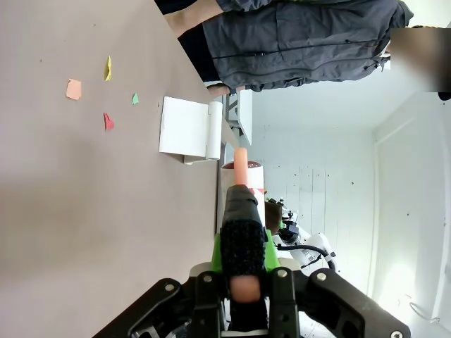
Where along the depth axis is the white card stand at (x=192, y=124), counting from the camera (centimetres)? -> Maybe 45.2cm.
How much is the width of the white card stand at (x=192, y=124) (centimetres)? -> That'd be about 10.9cm.
